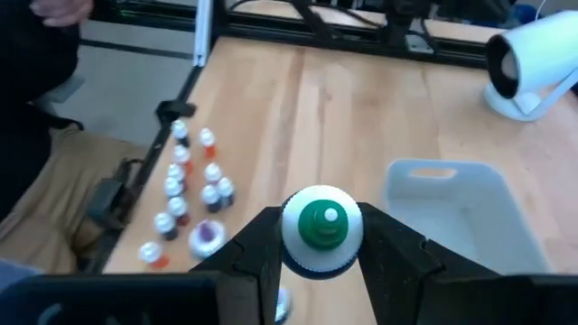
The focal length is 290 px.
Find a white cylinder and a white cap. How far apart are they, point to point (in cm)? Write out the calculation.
White cylinder: pixel (533, 63), depth ≈ 43.3 cm
White cap: pixel (302, 257), depth ≈ 8.8 cm
Offset across the image ≈ 40.1 cm
Depth offset = 43.3 - 8.8 = 34.5 cm
Total distance = √(offset across the image² + depth offset²) = √(40.1² + 34.5²) = 52.9 cm
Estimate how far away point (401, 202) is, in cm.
39.9
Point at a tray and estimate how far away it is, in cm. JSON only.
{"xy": [461, 203], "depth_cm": 38.8}
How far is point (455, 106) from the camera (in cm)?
53.5
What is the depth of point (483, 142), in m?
0.48
